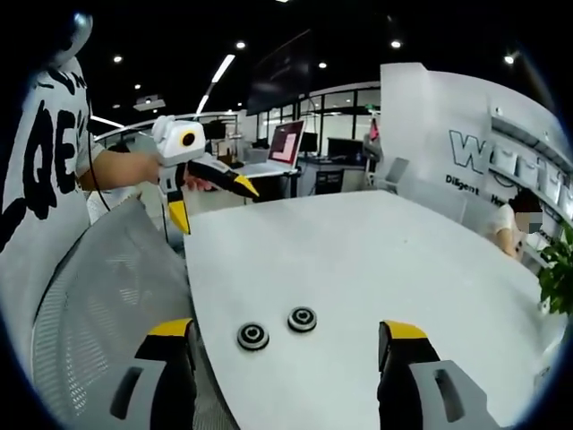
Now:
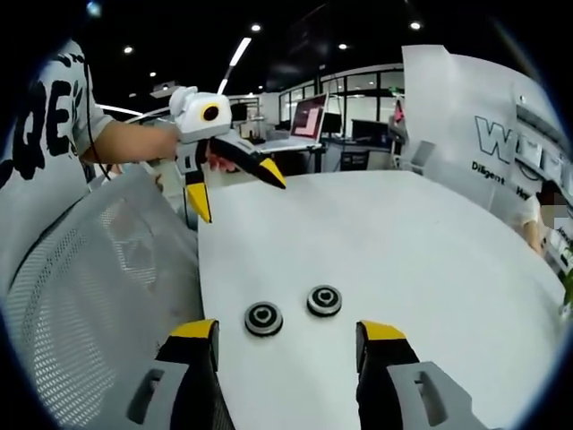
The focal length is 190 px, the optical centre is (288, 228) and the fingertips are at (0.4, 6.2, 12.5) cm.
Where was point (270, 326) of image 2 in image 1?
[259, 342]
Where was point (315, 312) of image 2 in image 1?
[295, 329]
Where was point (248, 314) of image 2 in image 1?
[240, 333]
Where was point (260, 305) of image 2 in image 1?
[249, 325]
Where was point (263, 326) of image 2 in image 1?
[253, 342]
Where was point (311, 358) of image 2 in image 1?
[294, 367]
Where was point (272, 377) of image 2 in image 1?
[264, 383]
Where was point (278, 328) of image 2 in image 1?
[266, 343]
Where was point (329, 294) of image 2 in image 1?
[306, 313]
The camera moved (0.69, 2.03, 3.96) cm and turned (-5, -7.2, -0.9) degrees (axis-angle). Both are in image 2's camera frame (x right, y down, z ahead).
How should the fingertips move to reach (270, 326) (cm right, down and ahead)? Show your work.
Match in image 1: (259, 342)
Lens distortion: too large to triangulate
Depth by eye: about 18.6 cm
Right of the camera: about -2.0 cm
Down from the camera: about 10.7 cm
From the fingertips = (right, down, depth) - fingertips = (-2.0, 10.7, 18.6) - (0.4, 6.2, 12.5) = (-2.4, 4.5, 6.1) cm
Between the fingers? no
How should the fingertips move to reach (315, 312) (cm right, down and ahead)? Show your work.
Match in image 1: (295, 329)
Lens distortion: small
Corrected for the turn = (295, 329) rotated by (5, 7.2, 0.9) degrees = (317, 310)
Parallax in x = 317 - 315 = 2 px, too small to triangulate
Depth by eye: about 20.5 cm
Right of the camera: about 3.2 cm
Down from the camera: about 9.8 cm
From the fingertips = (right, down, depth) - fingertips = (3.2, 9.8, 20.5) - (0.4, 6.2, 12.5) = (2.8, 3.6, 8.0) cm
Between the fingers? no
